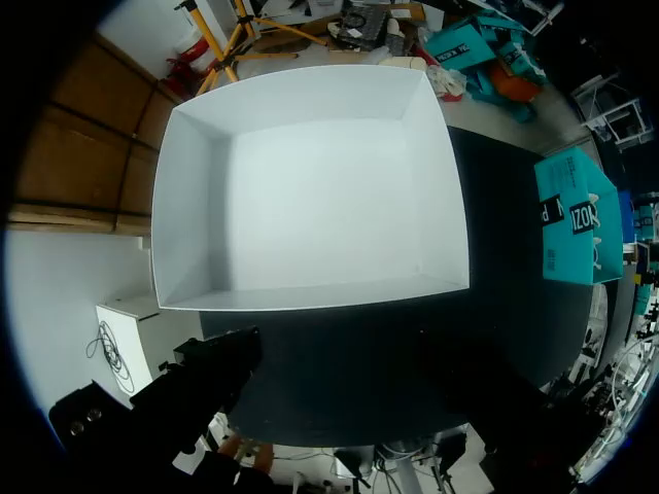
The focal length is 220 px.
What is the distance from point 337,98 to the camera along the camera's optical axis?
272 millimetres

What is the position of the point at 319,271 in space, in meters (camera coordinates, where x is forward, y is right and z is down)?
(0.342, -0.034, 0.024)

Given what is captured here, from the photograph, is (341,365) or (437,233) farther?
(341,365)

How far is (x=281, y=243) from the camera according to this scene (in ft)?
1.11

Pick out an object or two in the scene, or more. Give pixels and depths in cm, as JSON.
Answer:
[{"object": "white box", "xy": [309, 185], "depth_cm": 33.9}]

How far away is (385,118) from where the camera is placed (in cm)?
33.9

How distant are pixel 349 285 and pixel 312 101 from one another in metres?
0.30

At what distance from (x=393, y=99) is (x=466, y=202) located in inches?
8.84

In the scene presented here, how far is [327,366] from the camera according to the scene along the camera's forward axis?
13.61 inches

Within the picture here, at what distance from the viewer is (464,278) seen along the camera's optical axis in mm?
214

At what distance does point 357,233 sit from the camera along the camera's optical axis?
0.34 metres

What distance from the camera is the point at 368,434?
13.80 inches

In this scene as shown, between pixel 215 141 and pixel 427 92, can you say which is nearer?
pixel 427 92

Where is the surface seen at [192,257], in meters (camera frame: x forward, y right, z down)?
(0.291, -0.240, 0.003)

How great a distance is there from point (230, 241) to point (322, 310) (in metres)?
0.20

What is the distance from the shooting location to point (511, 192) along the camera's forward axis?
0.35m

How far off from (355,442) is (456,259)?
43.8cm
